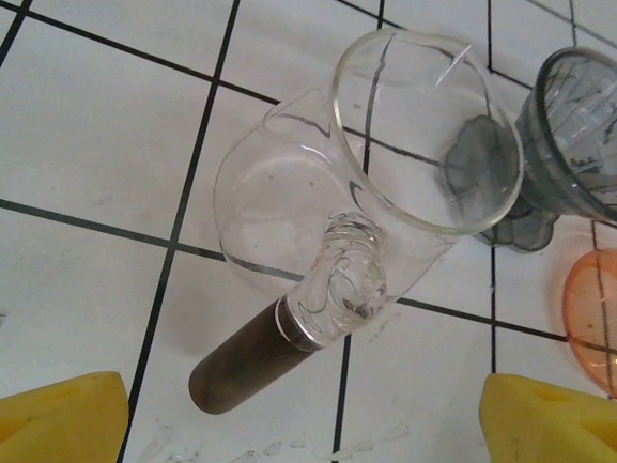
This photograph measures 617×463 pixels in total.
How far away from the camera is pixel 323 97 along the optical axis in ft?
0.869

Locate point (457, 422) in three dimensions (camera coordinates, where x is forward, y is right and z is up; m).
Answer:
(0.236, 0.083, -0.107)

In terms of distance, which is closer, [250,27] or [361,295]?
[361,295]

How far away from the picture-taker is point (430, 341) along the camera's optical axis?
245mm

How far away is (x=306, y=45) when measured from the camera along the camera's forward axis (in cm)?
27.4

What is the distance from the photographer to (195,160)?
0.728ft

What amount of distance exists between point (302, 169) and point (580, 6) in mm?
366

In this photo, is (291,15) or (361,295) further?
(291,15)

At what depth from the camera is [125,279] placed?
192 mm

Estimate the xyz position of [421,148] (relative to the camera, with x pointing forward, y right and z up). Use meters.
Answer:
(0.286, 0.076, 0.056)

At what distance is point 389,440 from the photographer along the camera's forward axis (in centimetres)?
21.8

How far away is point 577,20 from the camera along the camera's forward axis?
40.9cm

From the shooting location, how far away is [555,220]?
0.299m

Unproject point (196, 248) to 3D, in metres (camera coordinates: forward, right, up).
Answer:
(0.209, -0.056, -0.008)

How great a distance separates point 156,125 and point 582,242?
308 mm

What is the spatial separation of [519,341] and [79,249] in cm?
25.9

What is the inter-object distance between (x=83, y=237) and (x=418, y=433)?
19.7 centimetres

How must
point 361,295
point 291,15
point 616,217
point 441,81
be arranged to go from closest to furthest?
1. point 361,295
2. point 616,217
3. point 291,15
4. point 441,81

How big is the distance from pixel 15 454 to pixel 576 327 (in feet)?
1.063

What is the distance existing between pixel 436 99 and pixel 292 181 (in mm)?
136

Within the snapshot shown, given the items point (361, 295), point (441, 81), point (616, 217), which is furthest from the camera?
point (441, 81)

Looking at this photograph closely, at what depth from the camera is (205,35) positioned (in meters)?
0.247
